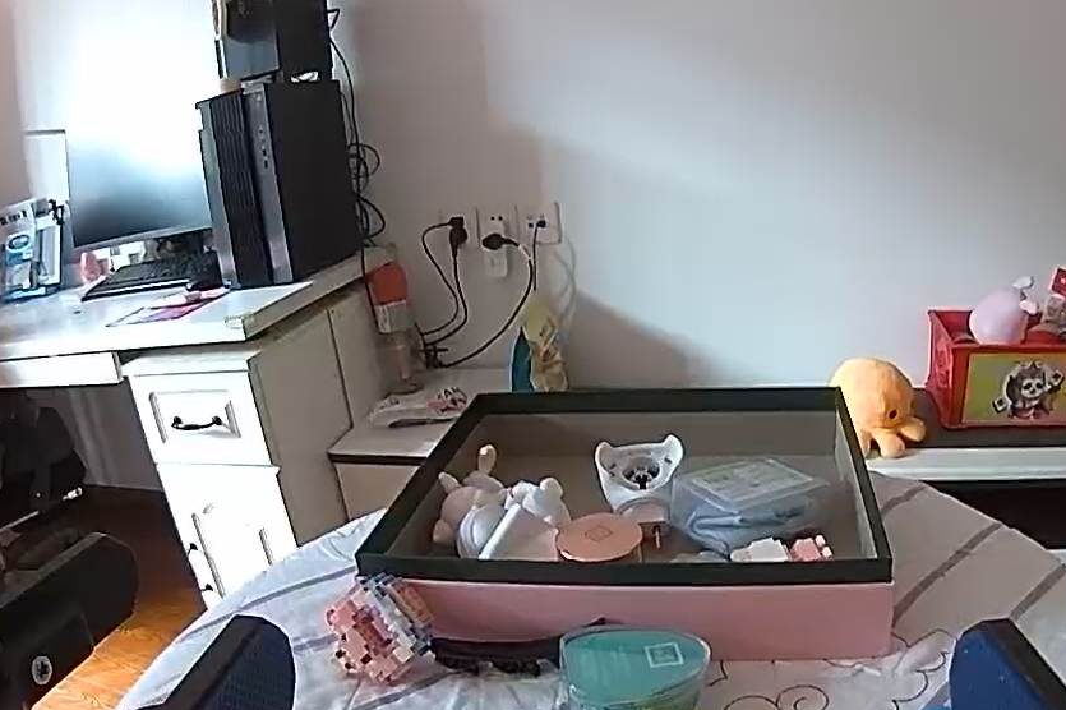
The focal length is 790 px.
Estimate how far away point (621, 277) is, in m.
1.56
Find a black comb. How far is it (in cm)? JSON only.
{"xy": [492, 657], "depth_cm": 39.0}
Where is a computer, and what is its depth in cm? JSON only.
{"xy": [301, 179], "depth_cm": 133.1}
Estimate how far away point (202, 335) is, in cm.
114.9
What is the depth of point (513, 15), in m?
1.41
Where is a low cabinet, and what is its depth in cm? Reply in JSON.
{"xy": [1041, 475], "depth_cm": 115.1}
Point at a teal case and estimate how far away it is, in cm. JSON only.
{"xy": [635, 669], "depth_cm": 34.9}
